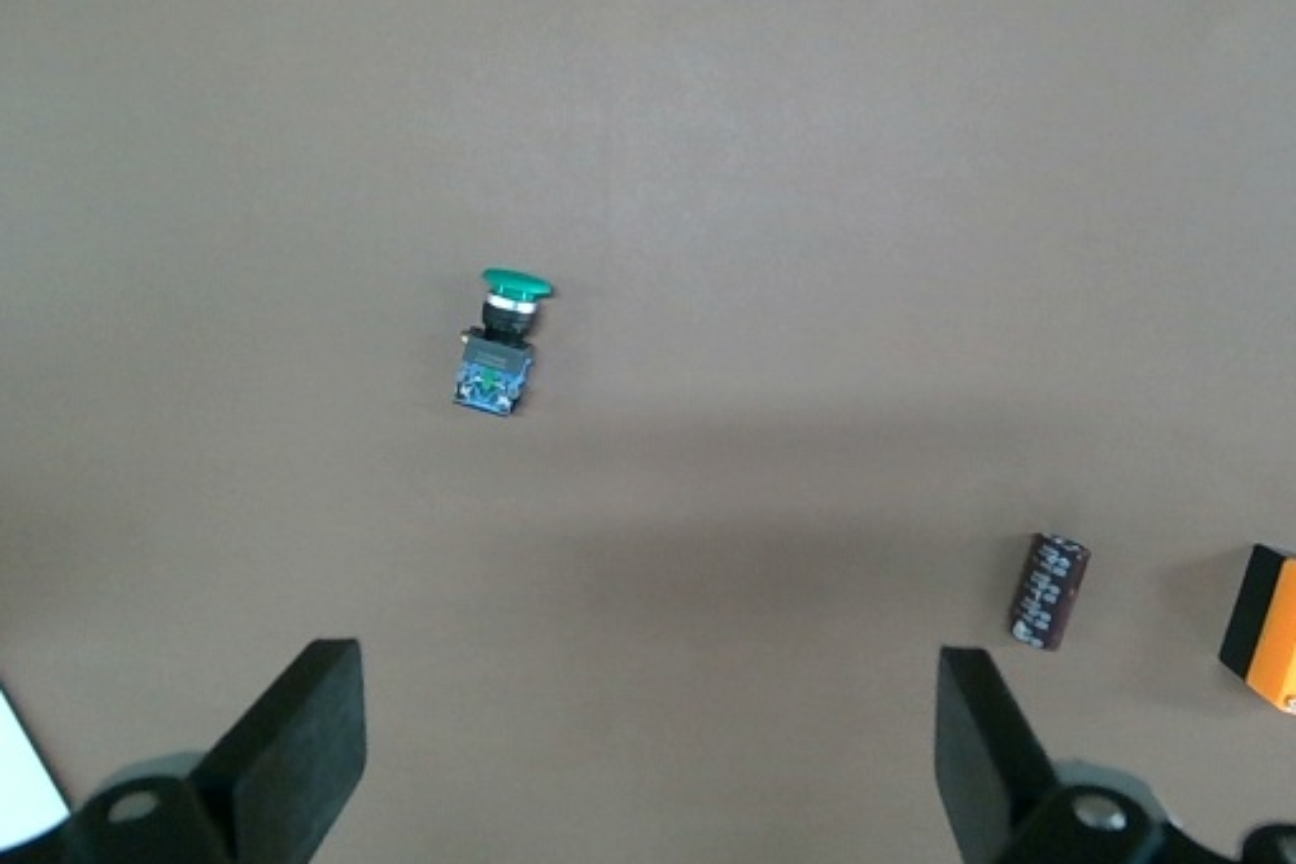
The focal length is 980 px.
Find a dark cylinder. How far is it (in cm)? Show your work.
Location: (1052, 589)
Edges: (1028, 646), (1064, 538)
Size in the image = √((1064 − 1028)² + (646 − 538)²) = 114 px
Physical size ≈ 6.6 cm
Distance = focal length × physical size ÷ size in the image = 980 × 6.6 ÷ 114 = 56.7 cm
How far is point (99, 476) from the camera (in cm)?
57.4
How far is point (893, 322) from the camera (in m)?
0.573
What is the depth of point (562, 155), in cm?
56.6
